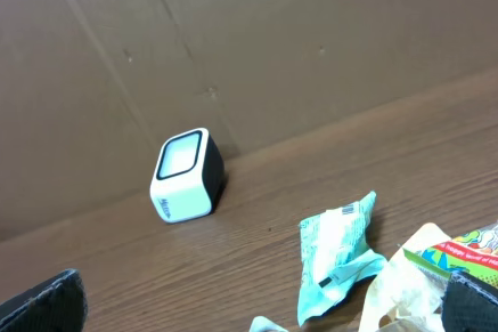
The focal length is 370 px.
Question: To center the gripper on the teal packet @ x=340, y=250, go left or right?
Answer: Right

Question: What's the depth of the teal packet @ x=340, y=250 in this frame in centimeters?
Answer: 30.1 cm

